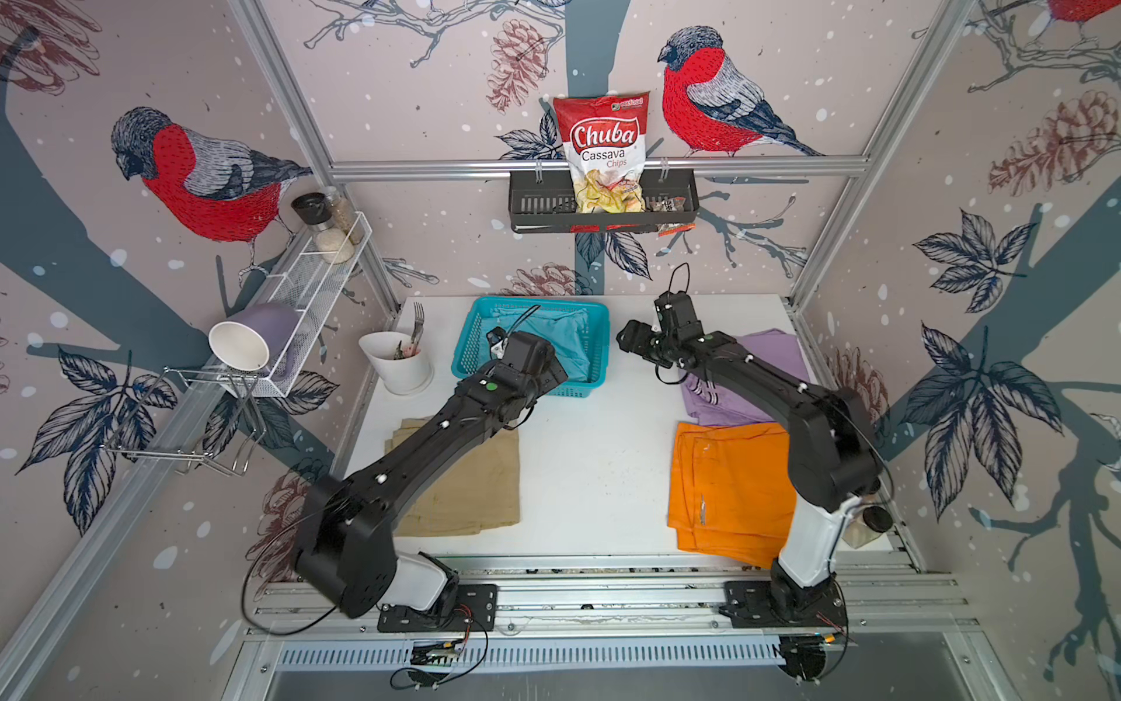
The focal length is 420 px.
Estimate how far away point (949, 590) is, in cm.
77.4
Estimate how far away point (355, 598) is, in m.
0.417
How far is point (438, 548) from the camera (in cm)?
82.3
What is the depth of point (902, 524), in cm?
88.3
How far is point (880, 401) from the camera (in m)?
0.949
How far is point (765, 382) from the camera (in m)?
0.588
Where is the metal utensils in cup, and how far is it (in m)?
(412, 348), 1.020 m
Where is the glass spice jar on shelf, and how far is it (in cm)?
(346, 215), 87.5 cm
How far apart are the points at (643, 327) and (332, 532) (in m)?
0.610
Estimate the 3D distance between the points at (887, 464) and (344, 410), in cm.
127.4
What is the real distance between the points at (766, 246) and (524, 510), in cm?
93.0
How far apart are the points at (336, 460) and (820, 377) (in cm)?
120.4
